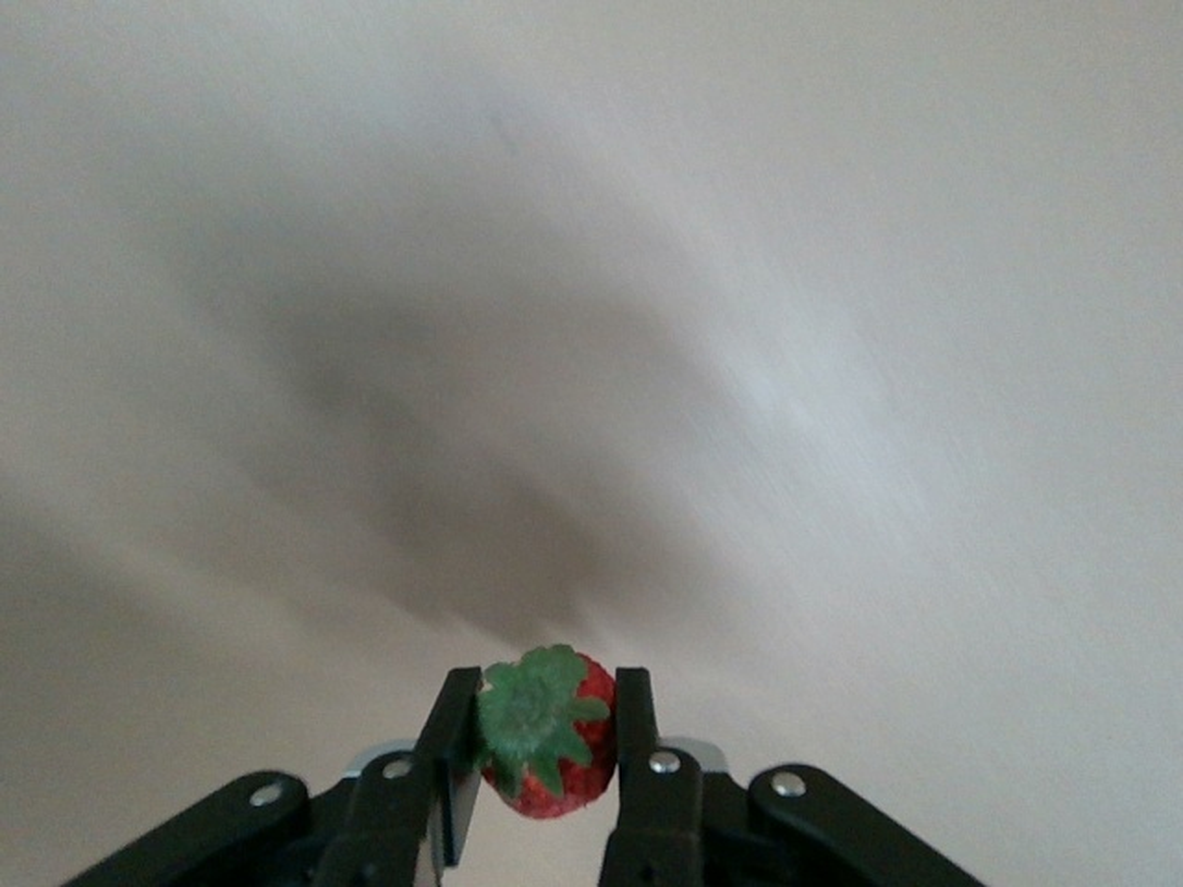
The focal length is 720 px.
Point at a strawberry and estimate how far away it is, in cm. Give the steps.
Pixel: (544, 703)
Opposite edges: (546, 647), (546, 817)
Size in pixels = 817 - 647 = 170 px
True size ≈ 3.0 cm
Depth = focal length · true size / size in pixels = 720 · 3.0 / 170 = 12.7 cm
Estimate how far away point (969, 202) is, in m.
0.180
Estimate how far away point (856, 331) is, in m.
0.186
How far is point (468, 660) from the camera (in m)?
0.205
